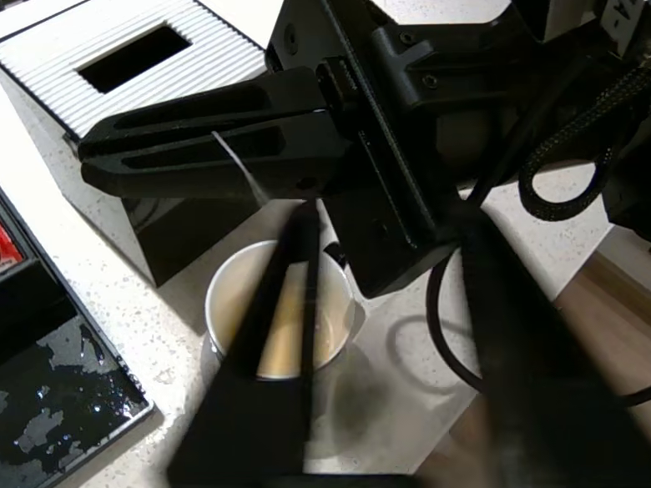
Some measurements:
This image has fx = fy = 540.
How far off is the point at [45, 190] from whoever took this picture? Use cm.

~46.3 cm

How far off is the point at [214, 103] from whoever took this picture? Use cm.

~17.1 cm

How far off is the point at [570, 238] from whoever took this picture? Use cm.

~48.9 cm

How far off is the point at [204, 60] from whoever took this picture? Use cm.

~35.0 cm

